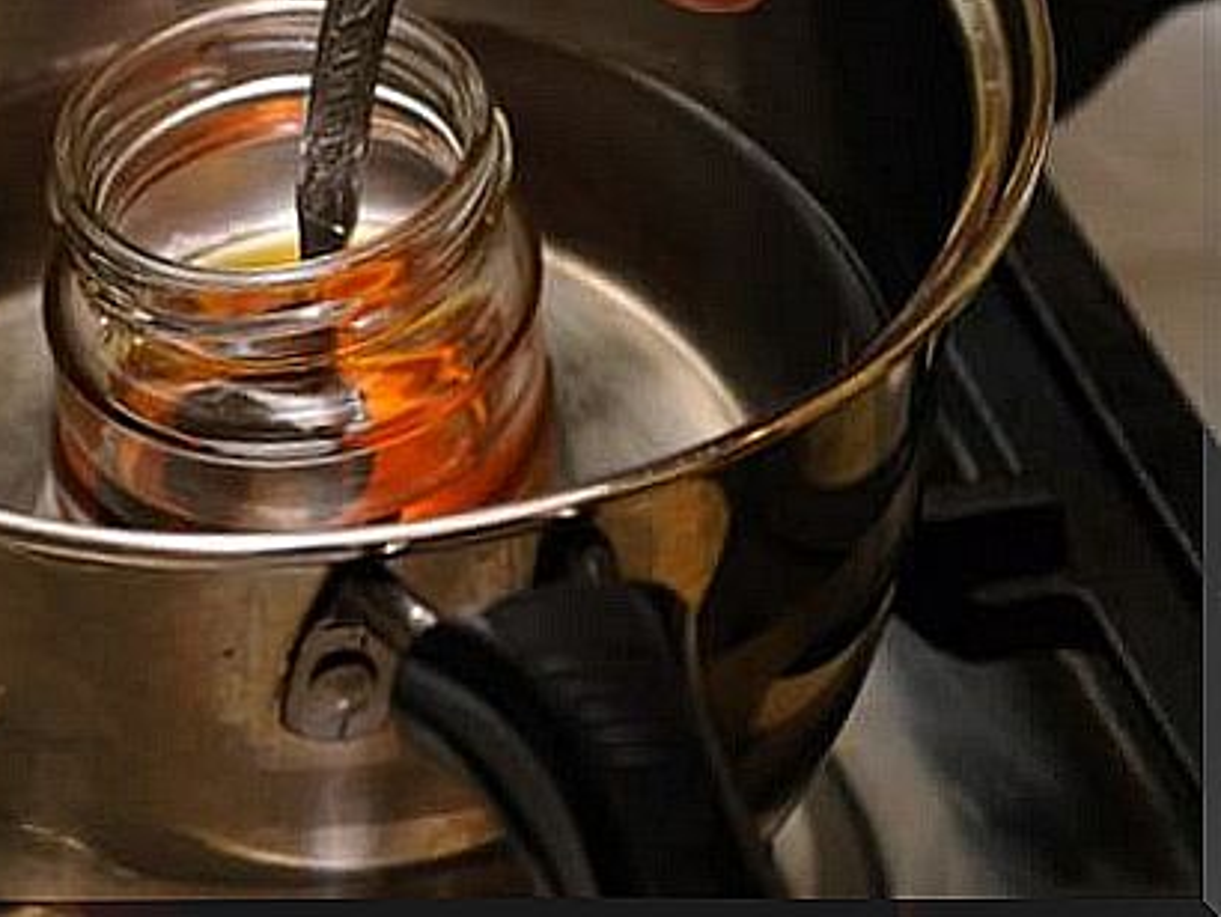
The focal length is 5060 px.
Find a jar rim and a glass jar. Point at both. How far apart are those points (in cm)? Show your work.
Jar rim: pixel (299, 272), depth ≈ 57.2 cm
Glass jar: pixel (278, 328), depth ≈ 57.5 cm
Offset across the image ≈ 0.7 cm
Depth offset = 57.5 − 57.2 = 0.3 cm
Total distance = √(offset across the image² + depth offset²) = √(0.7² + 0.3²) = 0.8 cm
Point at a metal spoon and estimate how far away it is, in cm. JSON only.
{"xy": [332, 147], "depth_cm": 60.8}
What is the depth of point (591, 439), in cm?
65.1
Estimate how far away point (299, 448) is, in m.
0.583
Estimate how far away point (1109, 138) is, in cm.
70.1
